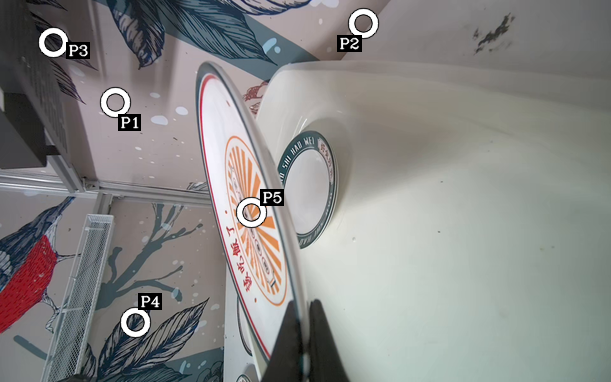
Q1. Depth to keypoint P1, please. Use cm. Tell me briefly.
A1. Roughly 41.3 centimeters from the viewpoint.

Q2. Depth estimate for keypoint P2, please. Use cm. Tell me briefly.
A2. Maybe 31.6 centimeters.

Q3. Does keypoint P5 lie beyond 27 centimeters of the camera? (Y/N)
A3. N.

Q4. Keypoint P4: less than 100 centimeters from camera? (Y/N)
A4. Y.

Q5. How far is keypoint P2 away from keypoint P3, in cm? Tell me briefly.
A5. About 45.2 centimeters.

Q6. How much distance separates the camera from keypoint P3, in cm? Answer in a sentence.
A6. It's roughly 31.2 centimeters from the lens.

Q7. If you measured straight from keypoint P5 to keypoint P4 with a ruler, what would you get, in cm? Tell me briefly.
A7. approx 71.9 centimeters

